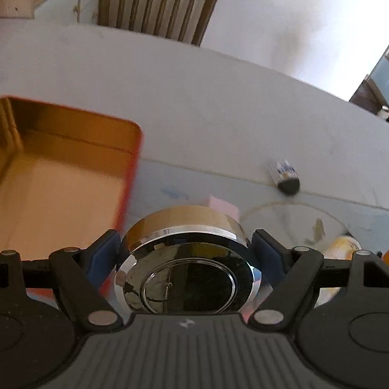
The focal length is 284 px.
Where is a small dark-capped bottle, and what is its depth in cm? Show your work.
Location: (285, 176)
Endpoints: (276, 161), (294, 194)
Span in pixels = sqrt((294 - 276)^2 + (194 - 161)^2) = 38 px
Actual span: about 5.1 cm
Distance = focal length * actual span / span in pixels = 284 * 5.1 / 38 = 38.1 cm
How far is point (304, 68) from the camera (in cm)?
121.1
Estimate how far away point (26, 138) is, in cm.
31.6
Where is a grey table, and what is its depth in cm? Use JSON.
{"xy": [226, 104], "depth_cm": 44.4}
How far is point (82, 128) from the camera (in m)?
0.304
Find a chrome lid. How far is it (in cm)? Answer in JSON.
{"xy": [185, 267], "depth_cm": 11.9}
